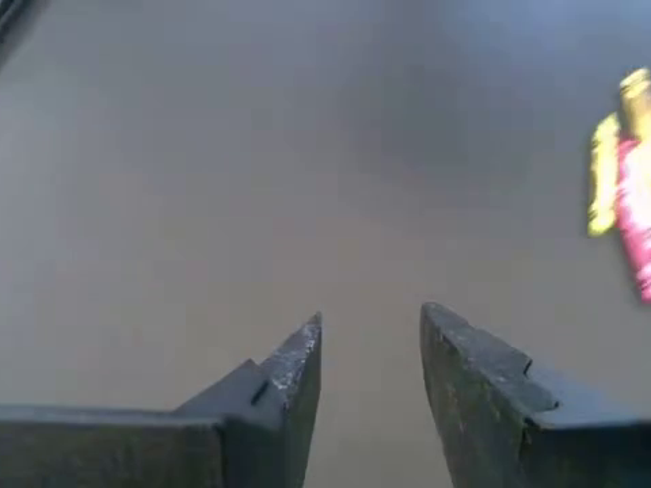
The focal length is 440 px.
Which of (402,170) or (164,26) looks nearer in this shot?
(402,170)

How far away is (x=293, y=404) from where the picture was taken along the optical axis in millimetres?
70

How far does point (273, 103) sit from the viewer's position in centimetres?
33.9

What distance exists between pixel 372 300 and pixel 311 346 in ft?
0.575

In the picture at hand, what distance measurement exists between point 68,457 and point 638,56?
443 mm

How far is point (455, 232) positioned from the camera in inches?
11.10

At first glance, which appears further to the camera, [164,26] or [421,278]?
[164,26]

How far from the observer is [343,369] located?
246 millimetres

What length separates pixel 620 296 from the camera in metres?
0.259

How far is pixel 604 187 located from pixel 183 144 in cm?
29.2

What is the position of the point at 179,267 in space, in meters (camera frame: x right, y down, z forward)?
(-0.093, 0.015, 0.278)

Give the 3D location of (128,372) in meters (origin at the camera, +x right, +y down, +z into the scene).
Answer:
(-0.113, 0.074, 0.249)

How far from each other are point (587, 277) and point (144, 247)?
0.913 ft

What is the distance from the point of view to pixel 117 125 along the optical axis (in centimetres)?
33.6

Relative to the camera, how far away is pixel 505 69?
34.6 cm

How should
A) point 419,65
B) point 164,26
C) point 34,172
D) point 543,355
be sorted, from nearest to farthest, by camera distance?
point 543,355
point 34,172
point 419,65
point 164,26

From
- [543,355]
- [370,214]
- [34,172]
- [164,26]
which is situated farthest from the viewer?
[164,26]

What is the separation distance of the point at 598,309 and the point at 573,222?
58mm

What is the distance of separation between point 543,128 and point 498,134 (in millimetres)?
33

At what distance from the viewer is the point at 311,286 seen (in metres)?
0.269

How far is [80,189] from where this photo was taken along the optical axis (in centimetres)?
30.9

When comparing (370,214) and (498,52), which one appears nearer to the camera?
(370,214)

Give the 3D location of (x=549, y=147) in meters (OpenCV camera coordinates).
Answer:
(0.158, -0.068, 0.310)
